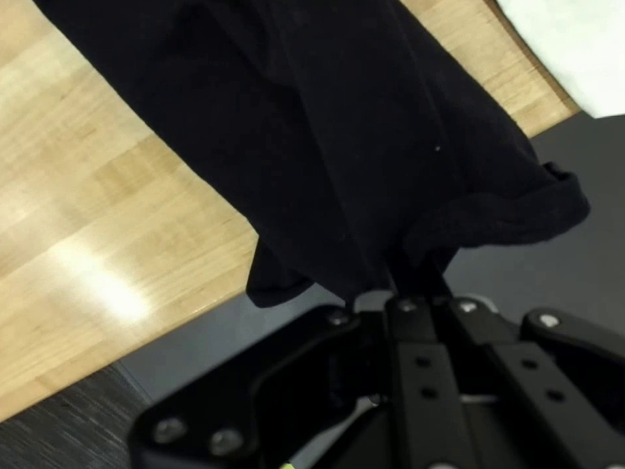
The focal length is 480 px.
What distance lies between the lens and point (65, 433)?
1.813 metres

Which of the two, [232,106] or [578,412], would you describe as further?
[232,106]

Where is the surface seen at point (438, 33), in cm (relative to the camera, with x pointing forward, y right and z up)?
(28.3, 7.5, 11.8)

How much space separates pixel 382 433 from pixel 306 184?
0.714 feet

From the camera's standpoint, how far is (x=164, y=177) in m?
0.326

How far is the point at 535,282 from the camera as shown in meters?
1.364

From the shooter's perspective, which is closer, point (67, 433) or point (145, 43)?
point (145, 43)

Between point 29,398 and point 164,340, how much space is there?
128.2 cm

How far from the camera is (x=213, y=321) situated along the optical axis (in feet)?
5.218

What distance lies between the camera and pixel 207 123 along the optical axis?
284 millimetres

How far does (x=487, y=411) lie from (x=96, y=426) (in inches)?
78.99

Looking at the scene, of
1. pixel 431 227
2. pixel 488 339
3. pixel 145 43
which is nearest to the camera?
pixel 488 339

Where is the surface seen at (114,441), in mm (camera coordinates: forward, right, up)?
(1814, -734, -767)

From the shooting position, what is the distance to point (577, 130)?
120.6 cm

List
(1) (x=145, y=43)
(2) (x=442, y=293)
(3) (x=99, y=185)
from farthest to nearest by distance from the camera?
(3) (x=99, y=185) → (1) (x=145, y=43) → (2) (x=442, y=293)

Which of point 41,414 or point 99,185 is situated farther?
point 41,414

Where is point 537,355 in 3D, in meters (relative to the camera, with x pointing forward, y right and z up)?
(0.098, 0.046, -0.025)

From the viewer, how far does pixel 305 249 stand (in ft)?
1.003

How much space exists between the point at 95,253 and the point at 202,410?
0.294 metres

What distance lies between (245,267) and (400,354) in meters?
0.260

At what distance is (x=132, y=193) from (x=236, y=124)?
0.097 m

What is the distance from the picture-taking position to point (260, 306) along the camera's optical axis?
1.148 feet

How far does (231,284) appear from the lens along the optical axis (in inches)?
14.00
